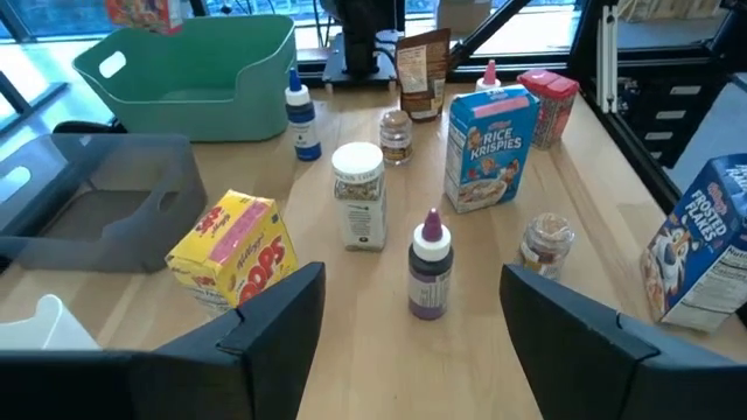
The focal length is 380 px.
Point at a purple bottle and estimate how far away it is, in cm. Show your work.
Position in the image: (432, 252)
Edges: (409, 264), (452, 264)
Apparent span = 452 − 409 = 43 px
Physical span ≈ 3.3 cm
Distance = focal length × physical span ÷ apparent span = 380 × 3.3 ÷ 43 = 29.2 cm
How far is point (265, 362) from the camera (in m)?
0.066
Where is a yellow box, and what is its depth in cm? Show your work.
Position in the image: (231, 257)
Edges: (182, 284), (280, 218)
Apparent span = √((280 − 182)² + (284 − 218)²) = 118 px
Physical span ≈ 8.0 cm
Distance = focal length × physical span ÷ apparent span = 380 × 8.0 ÷ 118 = 25.8 cm
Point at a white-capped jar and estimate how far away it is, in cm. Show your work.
Position in the image: (358, 156)
Edges: (336, 198), (384, 195)
Apparent span = √((384 − 336)² + (198 − 195)²) = 48 px
Physical span ≈ 4.4 cm
Distance = focal length × physical span ÷ apparent span = 380 × 4.4 ÷ 48 = 34.8 cm
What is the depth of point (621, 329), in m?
0.067
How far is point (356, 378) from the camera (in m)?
0.305
